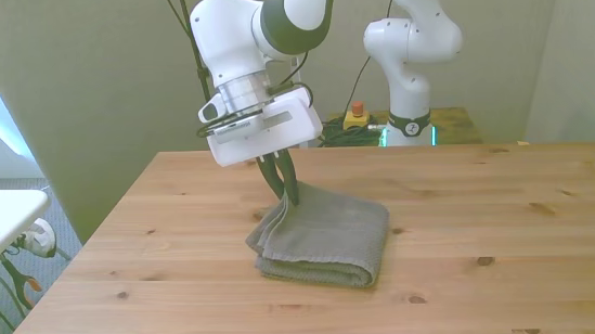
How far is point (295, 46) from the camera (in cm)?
61.2
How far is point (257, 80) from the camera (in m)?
0.657
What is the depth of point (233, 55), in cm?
64.0
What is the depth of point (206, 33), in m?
0.629
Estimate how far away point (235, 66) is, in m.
0.644
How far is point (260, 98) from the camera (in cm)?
66.0
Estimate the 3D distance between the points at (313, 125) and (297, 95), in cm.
5.1
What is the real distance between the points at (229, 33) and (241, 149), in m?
0.184
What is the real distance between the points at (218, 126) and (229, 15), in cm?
17.3
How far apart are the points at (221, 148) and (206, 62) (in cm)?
14.4
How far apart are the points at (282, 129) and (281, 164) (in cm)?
6.2
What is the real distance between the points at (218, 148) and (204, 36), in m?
0.183
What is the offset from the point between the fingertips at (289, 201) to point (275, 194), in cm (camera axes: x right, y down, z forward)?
-2.3, -1.2, -0.9
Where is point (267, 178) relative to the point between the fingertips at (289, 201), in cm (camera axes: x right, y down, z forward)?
-3.7, -3.9, -1.5
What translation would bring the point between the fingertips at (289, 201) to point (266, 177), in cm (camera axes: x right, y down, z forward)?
-3.8, -4.1, -1.5
